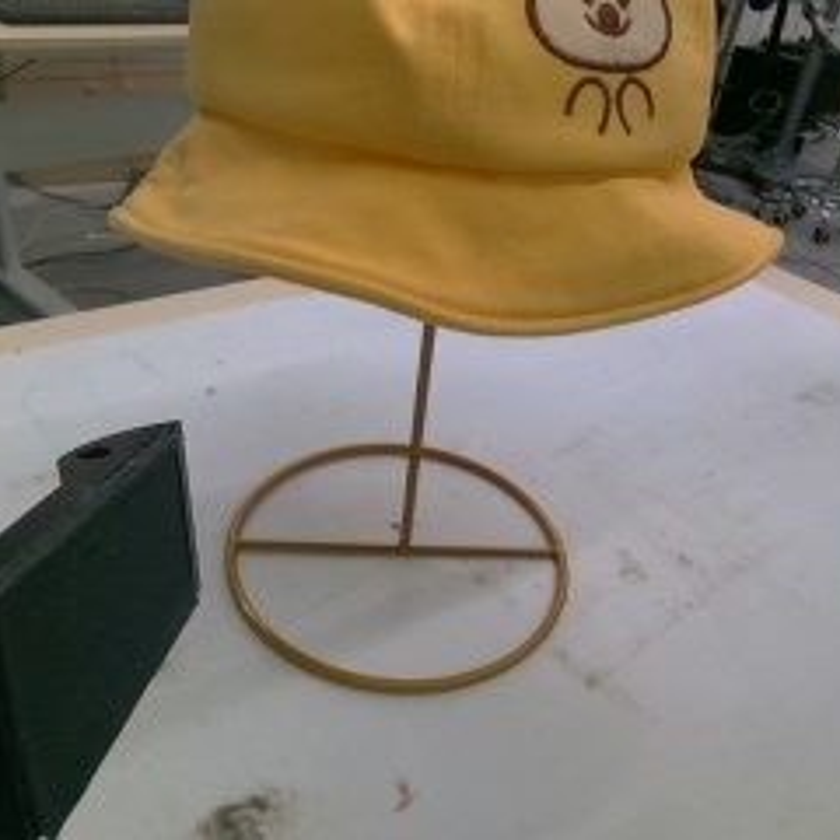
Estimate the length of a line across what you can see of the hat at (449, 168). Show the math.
Physical span ≈ 15.5 cm
Edges: (152, 168), (687, 168)
Apparent span = 687 − 152 = 535 px
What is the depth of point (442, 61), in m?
0.182
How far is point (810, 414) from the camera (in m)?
0.526
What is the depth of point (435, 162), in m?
0.192
